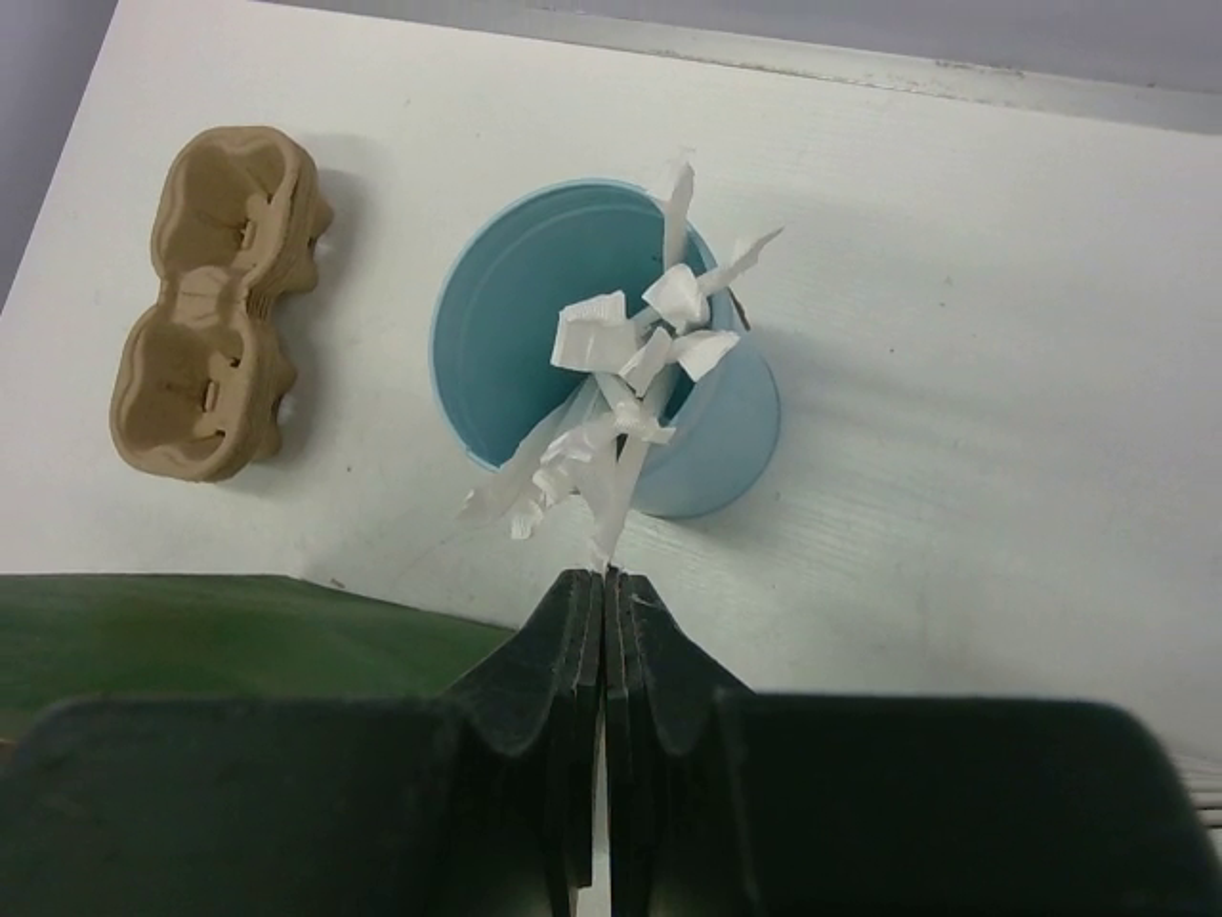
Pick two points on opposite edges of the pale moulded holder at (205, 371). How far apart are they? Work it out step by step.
Actual size ≈ 21.2 cm
Edges: (183, 478), (263, 126)
Apparent size = √((263 - 183)² + (478 - 126)²) = 361 px
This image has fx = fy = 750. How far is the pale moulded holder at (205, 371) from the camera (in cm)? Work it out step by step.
Distance = focal length × actual size / apparent size = 750 × 21.2 / 361 = 44.0 cm
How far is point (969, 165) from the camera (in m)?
0.363
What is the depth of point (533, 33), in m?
0.466
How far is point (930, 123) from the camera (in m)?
0.372
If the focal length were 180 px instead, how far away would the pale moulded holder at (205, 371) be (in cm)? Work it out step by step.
Distance = focal length × actual size / apparent size = 180 × 21.2 / 361 = 10.6 cm
